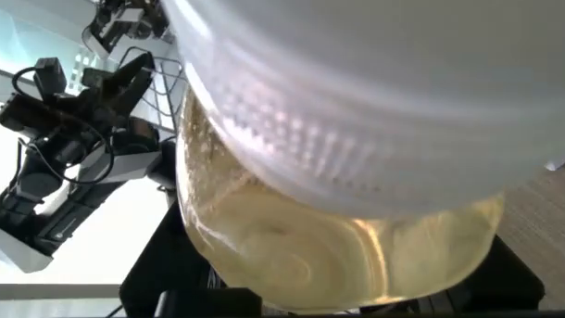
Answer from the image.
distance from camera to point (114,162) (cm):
58.0
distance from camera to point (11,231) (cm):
61.5
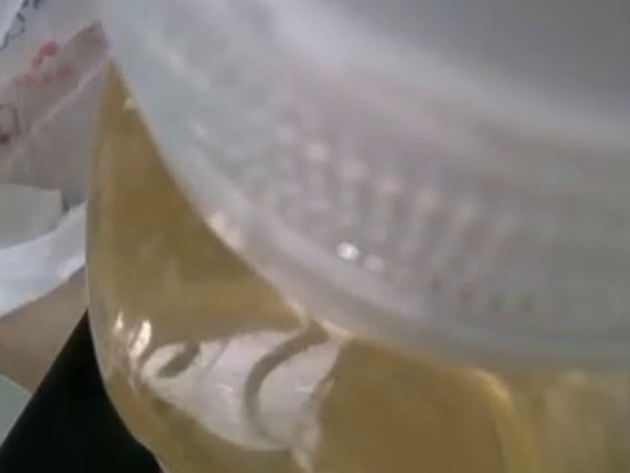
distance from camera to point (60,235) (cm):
43.8
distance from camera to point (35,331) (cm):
48.5
